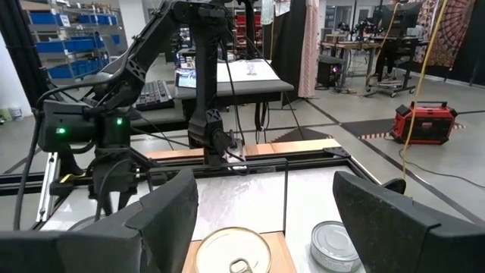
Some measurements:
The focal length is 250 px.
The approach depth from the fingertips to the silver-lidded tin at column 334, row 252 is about 8 in.
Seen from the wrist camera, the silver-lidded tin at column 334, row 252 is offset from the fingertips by 5 in to the right.
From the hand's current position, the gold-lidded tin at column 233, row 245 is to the left.
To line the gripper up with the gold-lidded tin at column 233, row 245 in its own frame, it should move 1 in to the left and 6 in down.
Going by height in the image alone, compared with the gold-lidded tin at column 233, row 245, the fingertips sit higher.
